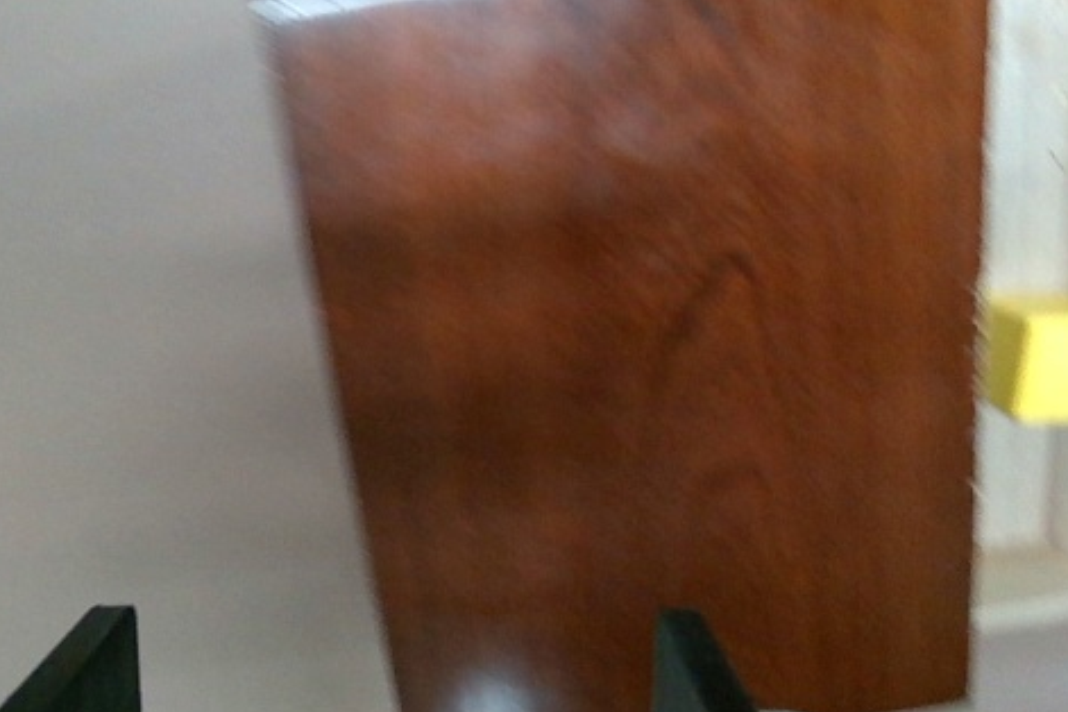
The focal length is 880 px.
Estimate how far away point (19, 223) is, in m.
0.524
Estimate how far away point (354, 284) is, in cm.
32.7
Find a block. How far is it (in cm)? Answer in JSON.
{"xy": [1060, 350], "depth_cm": 39.5}
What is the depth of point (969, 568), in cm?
37.3
